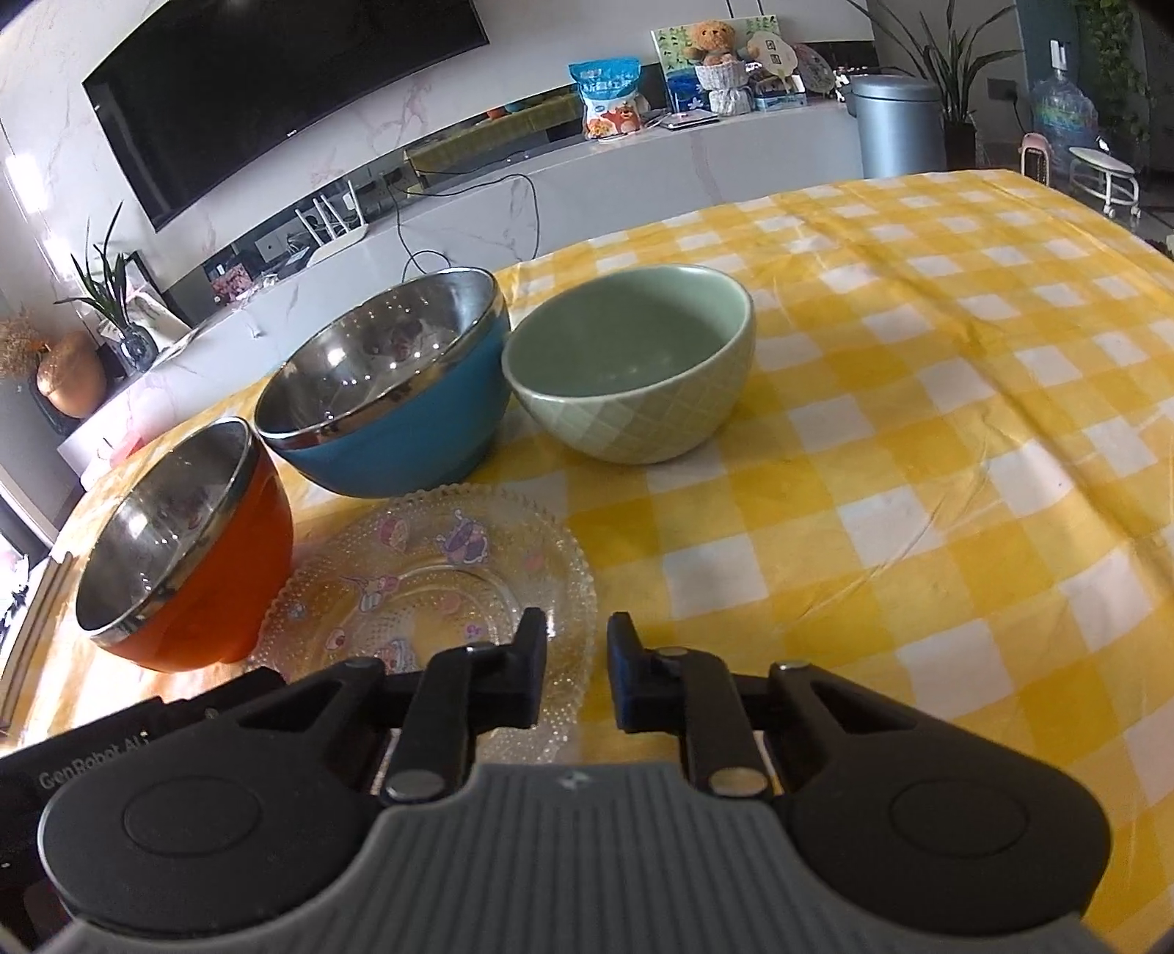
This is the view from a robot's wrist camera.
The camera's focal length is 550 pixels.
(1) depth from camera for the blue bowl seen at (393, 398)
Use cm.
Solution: 18.2 cm.
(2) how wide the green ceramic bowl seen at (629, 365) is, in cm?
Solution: 8.1 cm.
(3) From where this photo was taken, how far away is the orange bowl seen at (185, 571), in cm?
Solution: 15.6 cm.
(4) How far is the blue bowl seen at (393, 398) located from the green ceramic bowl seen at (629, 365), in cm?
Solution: 10.5 cm.
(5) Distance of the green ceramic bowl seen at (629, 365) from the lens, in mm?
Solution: 236 mm.
